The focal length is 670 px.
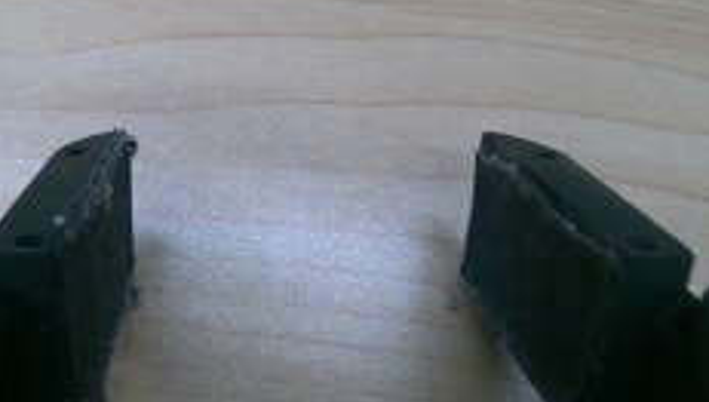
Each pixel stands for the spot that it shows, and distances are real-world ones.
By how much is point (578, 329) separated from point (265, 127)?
0.07 metres

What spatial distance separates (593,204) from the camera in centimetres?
7.9

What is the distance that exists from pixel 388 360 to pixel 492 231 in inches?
1.10

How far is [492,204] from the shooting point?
92mm

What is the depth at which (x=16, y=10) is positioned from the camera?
0.407ft

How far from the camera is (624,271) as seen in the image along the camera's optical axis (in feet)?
0.23

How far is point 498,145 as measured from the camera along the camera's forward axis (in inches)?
3.72

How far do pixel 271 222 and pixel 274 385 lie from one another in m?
0.03

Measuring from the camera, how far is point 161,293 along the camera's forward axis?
0.10 meters

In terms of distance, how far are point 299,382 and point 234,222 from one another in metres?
0.03

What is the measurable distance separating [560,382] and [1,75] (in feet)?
0.35

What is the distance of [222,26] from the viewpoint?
129mm

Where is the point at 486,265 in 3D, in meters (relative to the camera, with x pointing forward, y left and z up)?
(0.095, -0.017, -0.009)

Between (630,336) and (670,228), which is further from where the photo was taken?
(670,228)

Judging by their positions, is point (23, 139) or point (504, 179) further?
point (23, 139)

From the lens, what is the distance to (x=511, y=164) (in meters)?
0.09

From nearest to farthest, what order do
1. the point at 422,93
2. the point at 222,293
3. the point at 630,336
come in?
the point at 630,336
the point at 222,293
the point at 422,93

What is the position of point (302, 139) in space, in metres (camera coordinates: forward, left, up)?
(0.121, 0.010, 0.011)

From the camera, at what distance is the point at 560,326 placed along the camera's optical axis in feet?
0.26

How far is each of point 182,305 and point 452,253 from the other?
0.04m

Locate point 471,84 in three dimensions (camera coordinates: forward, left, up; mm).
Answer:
(132, -22, 23)

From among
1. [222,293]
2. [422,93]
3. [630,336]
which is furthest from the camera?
[422,93]
